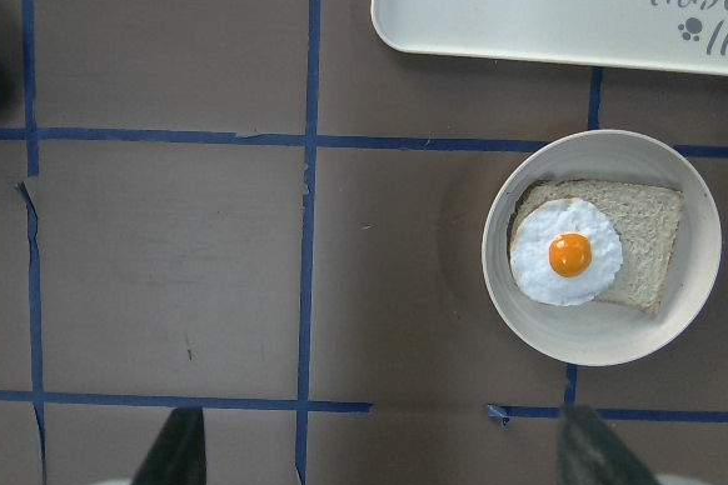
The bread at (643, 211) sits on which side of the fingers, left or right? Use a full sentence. Compared with the jaws, the bread at (643, 211) is off to the right.
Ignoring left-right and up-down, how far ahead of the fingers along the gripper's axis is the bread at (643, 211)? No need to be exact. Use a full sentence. Along where the gripper points, the separation between its tips and the bread at (643, 211) is 33 cm.
